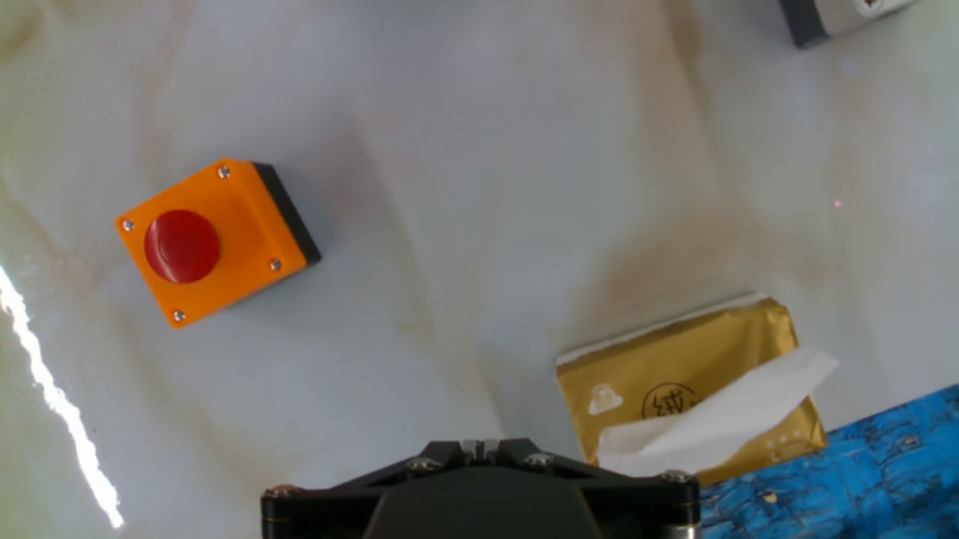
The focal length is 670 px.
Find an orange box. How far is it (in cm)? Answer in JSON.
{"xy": [218, 240], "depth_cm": 36.9}
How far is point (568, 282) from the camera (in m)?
0.438
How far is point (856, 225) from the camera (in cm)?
42.1
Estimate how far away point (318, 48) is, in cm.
43.0
